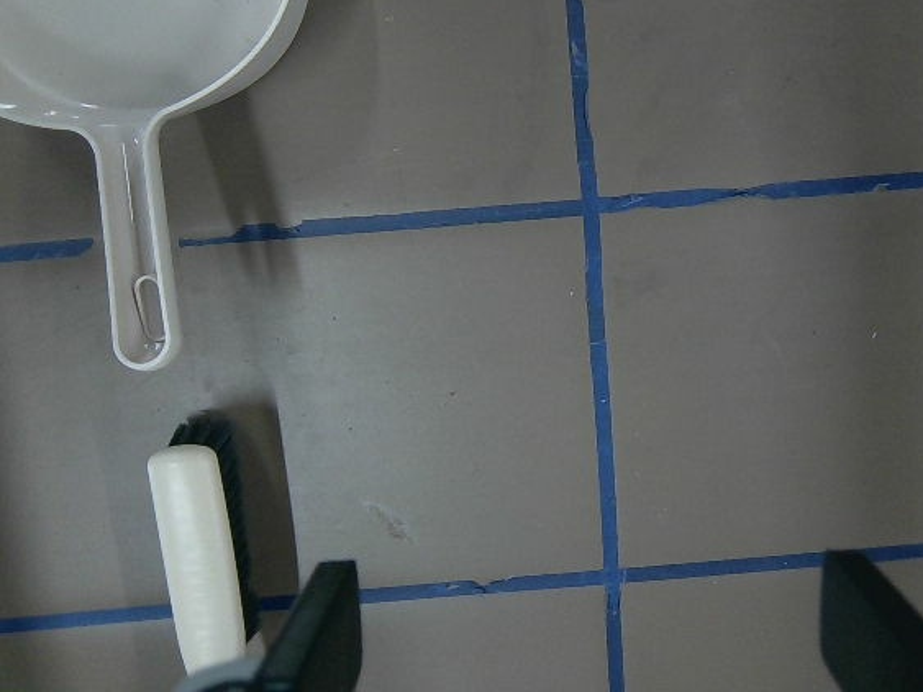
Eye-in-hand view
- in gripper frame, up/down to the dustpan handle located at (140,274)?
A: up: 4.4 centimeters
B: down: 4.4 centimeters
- A
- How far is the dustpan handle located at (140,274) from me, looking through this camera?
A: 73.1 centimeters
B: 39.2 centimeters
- B
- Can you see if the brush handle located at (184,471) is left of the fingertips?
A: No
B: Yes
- B
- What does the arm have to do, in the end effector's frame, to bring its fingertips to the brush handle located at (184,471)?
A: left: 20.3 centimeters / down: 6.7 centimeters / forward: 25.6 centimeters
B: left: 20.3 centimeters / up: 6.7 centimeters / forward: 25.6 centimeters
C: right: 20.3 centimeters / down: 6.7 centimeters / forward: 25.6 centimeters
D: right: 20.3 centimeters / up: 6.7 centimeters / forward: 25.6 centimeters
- A
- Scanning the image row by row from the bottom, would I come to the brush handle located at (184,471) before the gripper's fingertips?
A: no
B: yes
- A
